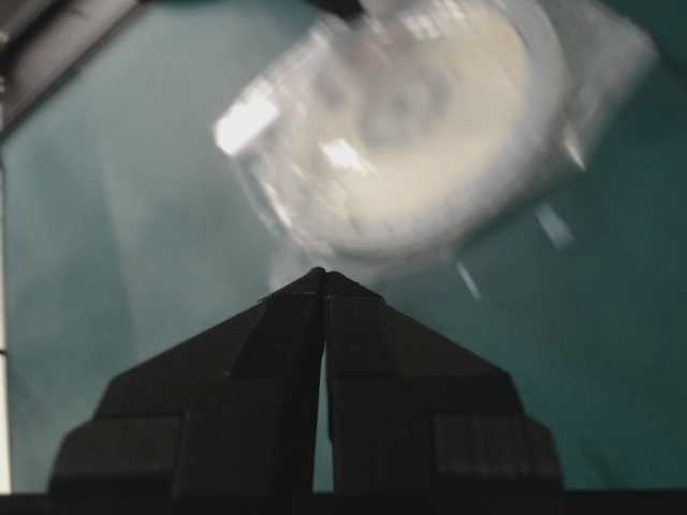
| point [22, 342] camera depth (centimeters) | 52.4 |
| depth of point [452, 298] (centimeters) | 33.0 |
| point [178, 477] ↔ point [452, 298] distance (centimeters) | 26.1 |
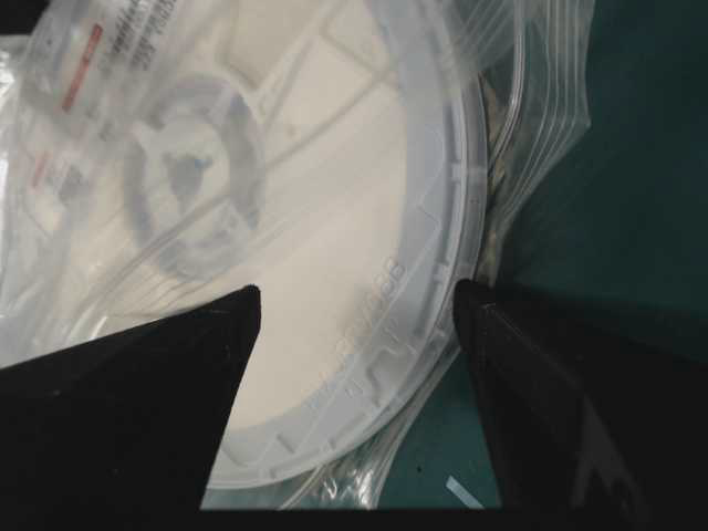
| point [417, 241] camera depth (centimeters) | 16.6 |
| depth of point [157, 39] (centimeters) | 21.0 |
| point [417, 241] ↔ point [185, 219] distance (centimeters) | 7.7 |
